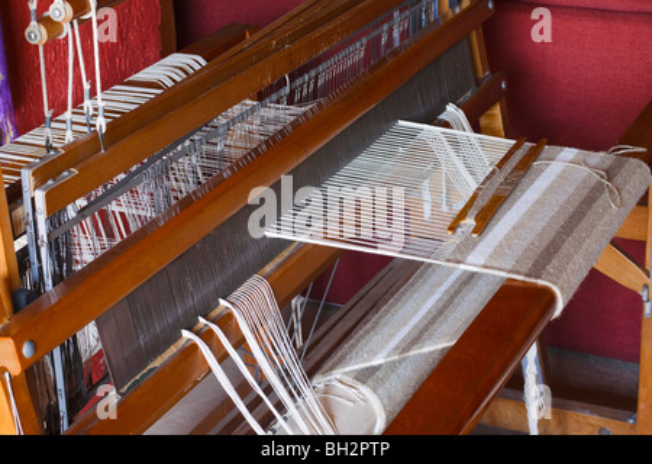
depth from camera for the white cord @ column 225, row 382
I'd estimate 8.4 feet.

